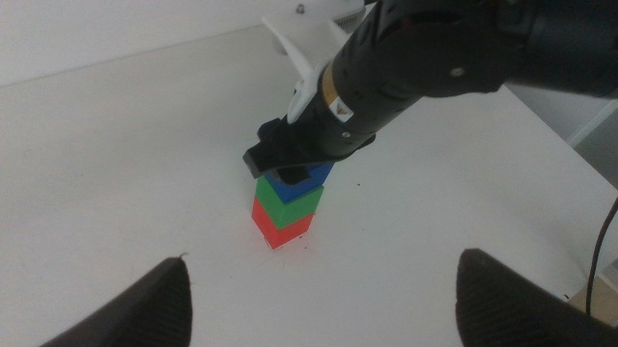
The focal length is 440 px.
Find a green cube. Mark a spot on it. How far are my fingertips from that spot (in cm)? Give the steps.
Where the fingertips would meet: at (323, 287), depth ~ 11.9 cm
Green cube: at (293, 211), depth ~ 45.7 cm
Ahead = object depth - fingertip depth = 45.7 - 11.9 = 33.8 cm
Right of the fingertips ~ -2.0 cm
Down from the fingertips ~ 0.9 cm
Total distance = sqrt(ahead**2 + right**2 + down**2) = sqrt(33.8**2 + (-2.0)**2 + 0.9**2) = 33.9 cm
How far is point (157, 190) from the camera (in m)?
0.532
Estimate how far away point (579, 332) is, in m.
0.075
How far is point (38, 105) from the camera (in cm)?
57.2
